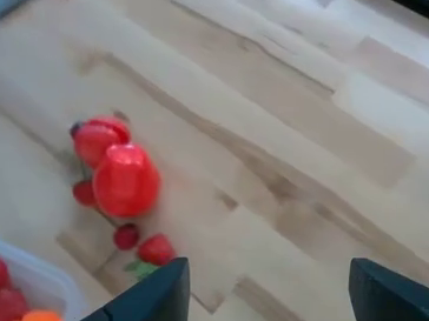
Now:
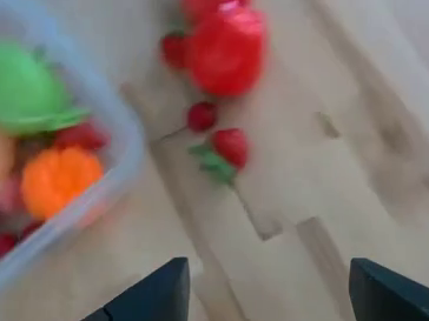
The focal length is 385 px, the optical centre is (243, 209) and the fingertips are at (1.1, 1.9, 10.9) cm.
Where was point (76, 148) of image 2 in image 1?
[32, 309]
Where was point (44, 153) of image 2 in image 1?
out of view
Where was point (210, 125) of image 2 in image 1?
[135, 240]
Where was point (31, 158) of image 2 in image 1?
out of view
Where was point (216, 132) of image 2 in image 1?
[142, 244]
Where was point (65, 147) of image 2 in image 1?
[22, 317]
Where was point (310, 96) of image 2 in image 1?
[204, 183]
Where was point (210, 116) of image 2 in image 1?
[132, 235]
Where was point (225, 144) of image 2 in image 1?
[151, 250]
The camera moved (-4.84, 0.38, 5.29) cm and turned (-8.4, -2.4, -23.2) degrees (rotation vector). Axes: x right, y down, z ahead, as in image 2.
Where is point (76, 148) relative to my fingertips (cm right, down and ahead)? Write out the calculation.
In image 1: (32, 309)
Lens distortion: small
Corrected for the turn = (32, 309) rotated by (8.4, 2.4, 23.2) degrees = (44, 166)
Parallax in x = 44 - 76 = -32 px
Pixels from centre = 44 - 243 = -199 px
Depth = (focal length * move right - pixels from centre * move ahead) / parallax = (385 * (-4.84) - (-199) * 5.29) / (-32) = (-1863.4 - (-1052.71)) / (-32) = -810.69 / (-32) = 25.3 cm
Right of the camera = (x - centre x) * depth / focal length = (76 - 243) * 25.3 / 385 = -11.0 cm
Down from the camera = (y - centre y) * depth / focal length = (148 - 209) * 25.3 / 385 = -4.0 cm
From the fingertips = (right, down, depth) - fingertips = (-11.0, -4.0, 25.3) - (1.1, 1.9, 10.9) = (-12.1, -5.9, 14.4) cm
Between the fingers? no
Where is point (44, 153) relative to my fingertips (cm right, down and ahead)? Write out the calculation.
In image 1: out of view, so can't triangulate
Estimated depth: about 24.1 cm
Right of the camera = (x - centre x) * depth / focal length = (44 - 243) * 24.1 / 385 = -12.5 cm
Down from the camera = (y - centre y) * depth / focal length = (153 - 209) * 24.1 / 385 = -3.5 cm
From the fingertips = (right, down, depth) - fingertips = (-12.5, -3.5, 24.1) - (1.1, 1.9, 10.9) = (-13.6, -5.4, 13.2) cm
Between the fingers? no
